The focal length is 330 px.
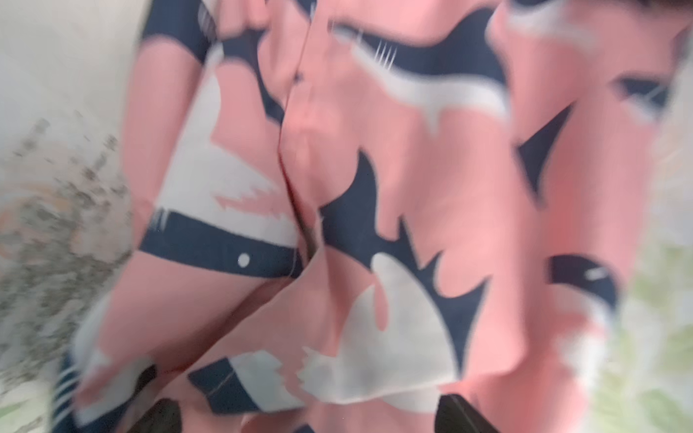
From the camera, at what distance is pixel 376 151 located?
0.14 metres

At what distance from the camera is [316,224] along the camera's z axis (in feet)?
0.44

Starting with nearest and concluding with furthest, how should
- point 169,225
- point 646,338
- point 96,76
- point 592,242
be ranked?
point 169,225, point 96,76, point 592,242, point 646,338

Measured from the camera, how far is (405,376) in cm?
12.3

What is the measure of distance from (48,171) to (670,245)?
1.180 ft

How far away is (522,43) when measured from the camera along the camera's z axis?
0.531ft

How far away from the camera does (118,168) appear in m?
0.13

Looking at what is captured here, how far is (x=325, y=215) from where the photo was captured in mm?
134

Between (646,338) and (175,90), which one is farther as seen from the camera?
(646,338)

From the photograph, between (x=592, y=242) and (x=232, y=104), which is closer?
(x=232, y=104)

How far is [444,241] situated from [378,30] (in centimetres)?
9.1

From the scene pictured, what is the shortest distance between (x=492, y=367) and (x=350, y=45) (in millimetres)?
137

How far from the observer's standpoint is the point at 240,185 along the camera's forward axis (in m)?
0.12

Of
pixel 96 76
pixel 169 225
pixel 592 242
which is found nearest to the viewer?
pixel 169 225

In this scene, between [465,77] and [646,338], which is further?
[646,338]

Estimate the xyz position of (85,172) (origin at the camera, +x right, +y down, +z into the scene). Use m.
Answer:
(-0.109, -0.017, 0.125)

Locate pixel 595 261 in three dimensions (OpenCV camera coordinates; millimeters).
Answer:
(102, 17, 150)

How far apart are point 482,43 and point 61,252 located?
0.19m

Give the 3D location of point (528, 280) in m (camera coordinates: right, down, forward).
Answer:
(0.079, 0.027, 0.157)

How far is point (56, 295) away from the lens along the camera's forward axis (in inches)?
4.69

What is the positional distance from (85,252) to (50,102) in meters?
0.06

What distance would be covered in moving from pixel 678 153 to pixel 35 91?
383 millimetres

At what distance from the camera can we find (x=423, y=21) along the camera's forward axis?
0.496ft
